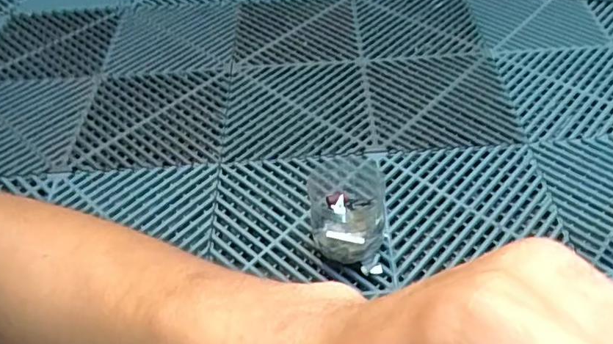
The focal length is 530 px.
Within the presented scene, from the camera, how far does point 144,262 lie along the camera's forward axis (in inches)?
8.79

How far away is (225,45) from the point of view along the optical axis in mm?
869

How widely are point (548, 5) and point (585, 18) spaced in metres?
0.07

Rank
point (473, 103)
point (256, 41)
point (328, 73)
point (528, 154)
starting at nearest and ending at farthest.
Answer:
point (528, 154)
point (473, 103)
point (328, 73)
point (256, 41)

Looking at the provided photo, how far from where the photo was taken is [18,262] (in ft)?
0.78

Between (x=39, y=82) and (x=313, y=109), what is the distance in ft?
1.42

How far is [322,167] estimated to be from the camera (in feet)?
2.19

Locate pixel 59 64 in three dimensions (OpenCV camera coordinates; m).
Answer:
(-0.388, -0.169, 0.871)

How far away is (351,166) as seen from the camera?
2.166 feet

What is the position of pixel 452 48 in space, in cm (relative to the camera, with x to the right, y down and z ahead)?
(23.3, -19.8, 83.0)

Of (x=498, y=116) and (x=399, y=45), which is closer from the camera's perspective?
(x=498, y=116)

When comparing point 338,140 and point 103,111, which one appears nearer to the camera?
point 338,140

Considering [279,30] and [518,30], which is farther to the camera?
[279,30]

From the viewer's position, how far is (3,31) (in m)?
0.97

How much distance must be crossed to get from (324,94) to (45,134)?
389 millimetres

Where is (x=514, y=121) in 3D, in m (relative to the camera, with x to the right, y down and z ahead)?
(0.279, -0.068, 0.692)

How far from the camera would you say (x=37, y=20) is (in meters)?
0.98

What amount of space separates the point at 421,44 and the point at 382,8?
0.12 m

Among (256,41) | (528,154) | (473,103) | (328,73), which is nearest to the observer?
(528,154)

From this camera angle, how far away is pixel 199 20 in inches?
37.97

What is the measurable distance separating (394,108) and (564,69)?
264 millimetres

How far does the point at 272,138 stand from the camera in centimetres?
71.9

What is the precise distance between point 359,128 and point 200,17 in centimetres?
41.7
